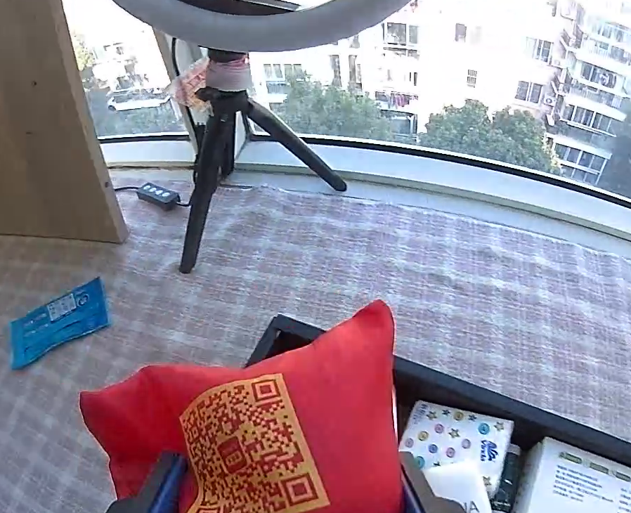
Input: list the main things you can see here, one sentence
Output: There's a red item with a QR code, a black tray with small packs in it, a blue packet, a black tripod with a ring light, a small corded control, a wooden panel and a window with buildings and trees outside.
Input: How far apart, point to point, are the red cloth bag at (264, 511) and the point at (492, 392)? Use a full sentence.
Output: The point at (492, 392) lies at a distance from the red cloth bag at (264, 511) of about 23cm.
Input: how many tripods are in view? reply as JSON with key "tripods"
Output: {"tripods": 1}
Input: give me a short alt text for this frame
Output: A gripper holds a red cushion-like item with a gold QR code above a black tray by a window.
Input: Can you estimate how far the point at (591, 280) is from the point at (165, 445)? Use a full sentence.
Output: As the crow flies, the point at (165, 445) to the point at (591, 280) is 43cm.
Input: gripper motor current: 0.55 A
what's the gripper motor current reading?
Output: 0.55 A
